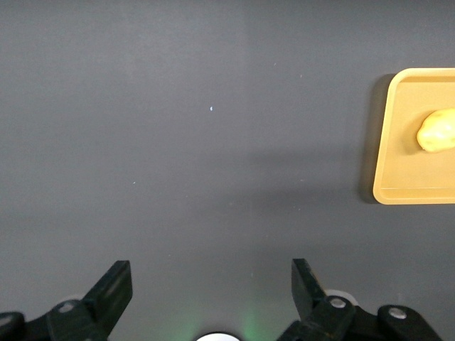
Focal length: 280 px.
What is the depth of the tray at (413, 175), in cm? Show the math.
Actual span ≈ 26.7 cm
Edges: (414, 68), (414, 203)
Span in pixels = 203 − 68 = 135 px
Depth = focal length × actual span / span in pixels = 280 × 26.7 / 135 = 55.4 cm
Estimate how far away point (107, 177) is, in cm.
56.4
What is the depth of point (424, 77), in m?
0.502
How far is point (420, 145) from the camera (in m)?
0.535
